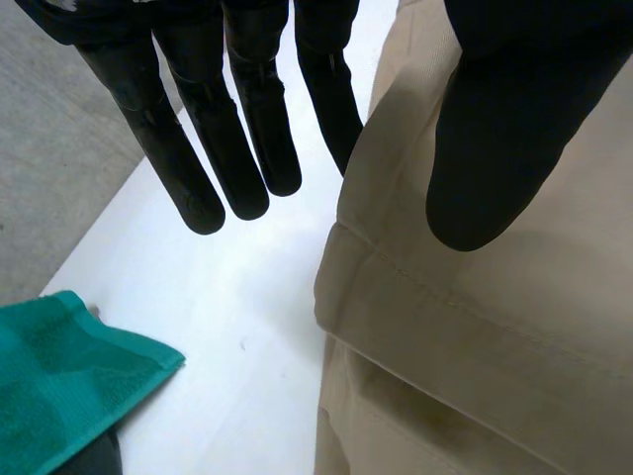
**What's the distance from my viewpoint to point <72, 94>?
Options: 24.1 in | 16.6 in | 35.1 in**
24.1 in

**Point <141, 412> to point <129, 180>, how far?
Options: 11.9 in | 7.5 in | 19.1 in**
19.1 in

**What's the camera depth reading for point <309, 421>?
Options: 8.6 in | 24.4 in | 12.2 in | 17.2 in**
8.6 in

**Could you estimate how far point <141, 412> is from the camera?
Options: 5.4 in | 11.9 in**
11.9 in

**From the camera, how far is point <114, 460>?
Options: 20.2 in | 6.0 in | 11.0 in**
11.0 in

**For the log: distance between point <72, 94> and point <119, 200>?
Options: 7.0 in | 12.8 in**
7.0 in

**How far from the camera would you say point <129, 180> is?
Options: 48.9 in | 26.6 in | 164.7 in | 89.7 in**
26.6 in

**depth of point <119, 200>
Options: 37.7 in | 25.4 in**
25.4 in

